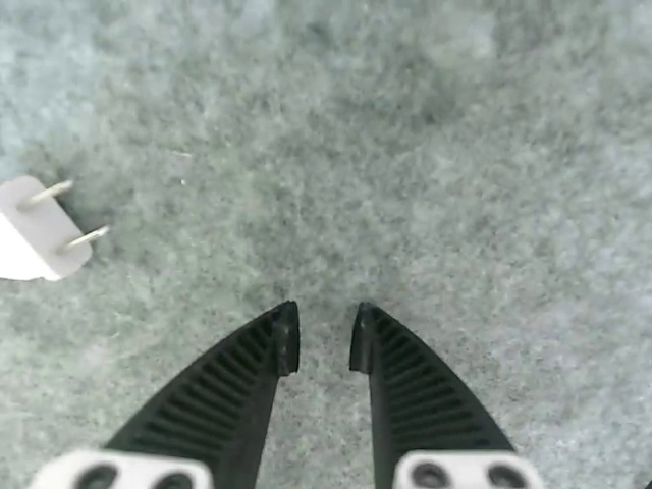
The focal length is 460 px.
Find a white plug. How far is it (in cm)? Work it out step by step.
Position in the image: (44, 245)
Edge pixels: (54, 185), (54, 280)
Apparent size = 280 - 185 = 95 px
True size ≈ 2.4 cm
Distance = focal length × true size / apparent size = 460 × 2.4 / 95 = 11.6 cm
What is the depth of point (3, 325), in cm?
12.7
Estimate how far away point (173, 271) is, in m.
0.121
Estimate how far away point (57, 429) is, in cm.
13.8
